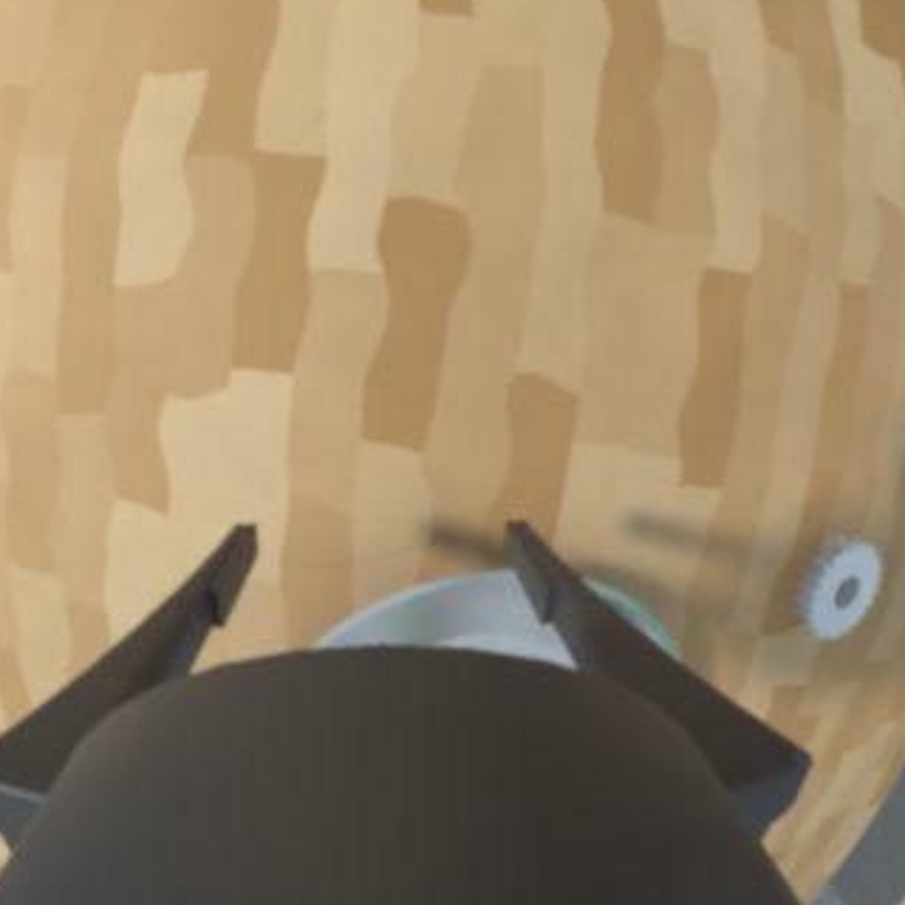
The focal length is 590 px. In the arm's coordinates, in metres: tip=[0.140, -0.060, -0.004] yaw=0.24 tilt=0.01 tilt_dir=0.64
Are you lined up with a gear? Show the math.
Gear: at (852, 592)
Spot straight below the gripper: (379, 481)
Offset right in the image ≈ 0.215 m
Offset up in the image ≈ -0.063 m
Image right, in the arm's axes = (cos(yaw), sin(yaw)) = (cos(0.24), sin(0.24)) = (0.971, 0.238)
Image up, in the arm's axes = (-sin(yaw), cos(yaw)) = (-0.238, 0.971)
Move = offset right × image right + offset up × image up = 0.215 × (0.971, 0.238) + (-0.063) × (-0.238, 0.971) = (0.224, -0.010) m
New position = tip + move = (0.140, -0.060) + (0.224, -0.010) = (0.364, -0.070) m
Length of the move = √(0.224² + (-0.010)²) = 0.224 m
Lined up (within 0.02 m)? 0.224 ≥ 0.02, so no
